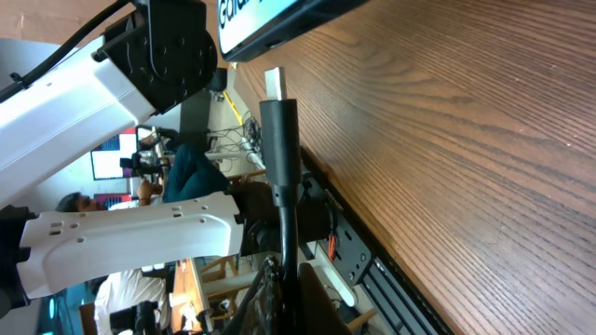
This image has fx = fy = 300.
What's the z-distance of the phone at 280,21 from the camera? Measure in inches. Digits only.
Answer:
2.2
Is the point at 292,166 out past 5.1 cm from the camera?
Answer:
yep
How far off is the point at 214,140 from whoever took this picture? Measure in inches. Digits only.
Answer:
158.4
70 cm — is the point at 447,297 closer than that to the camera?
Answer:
yep
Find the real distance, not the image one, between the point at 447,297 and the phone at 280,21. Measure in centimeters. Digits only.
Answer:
34.2
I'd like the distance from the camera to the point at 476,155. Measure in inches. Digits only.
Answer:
11.0
